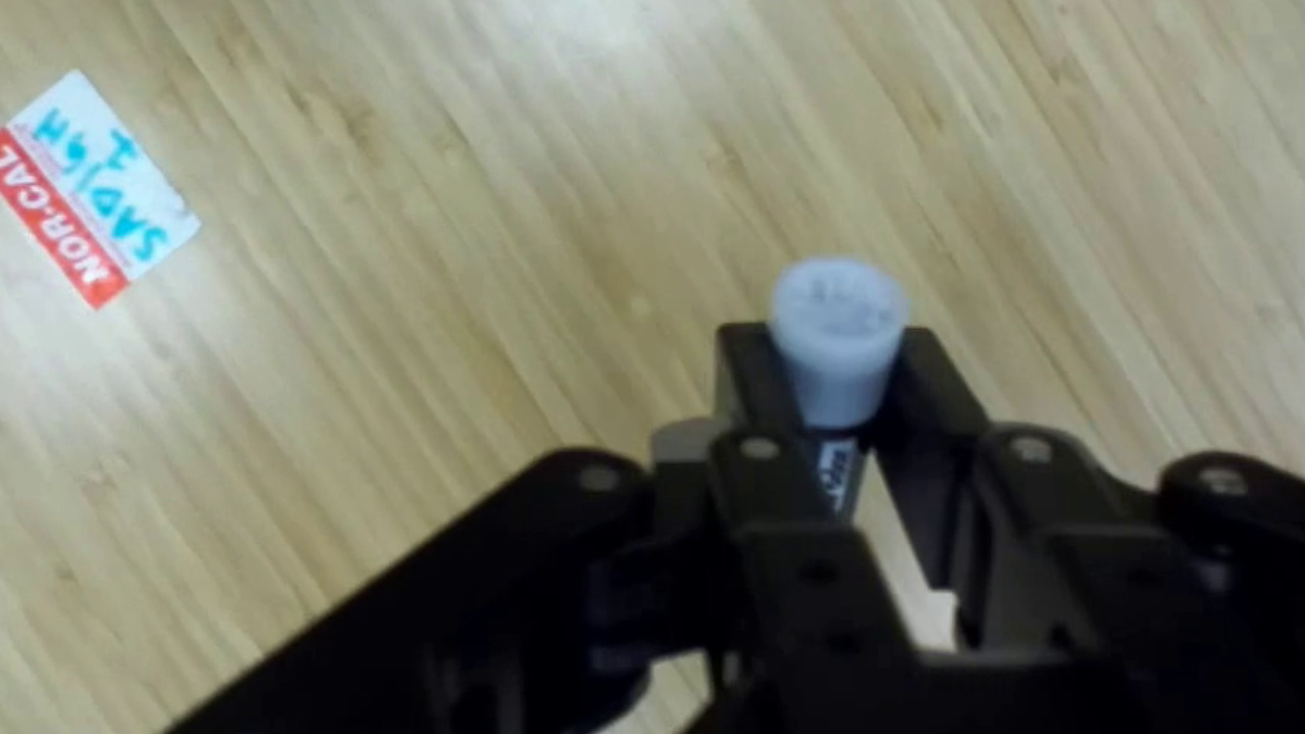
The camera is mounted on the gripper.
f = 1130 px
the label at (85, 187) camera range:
0.290 m.
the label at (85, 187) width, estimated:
0.051 m.
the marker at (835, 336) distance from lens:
0.157 m.
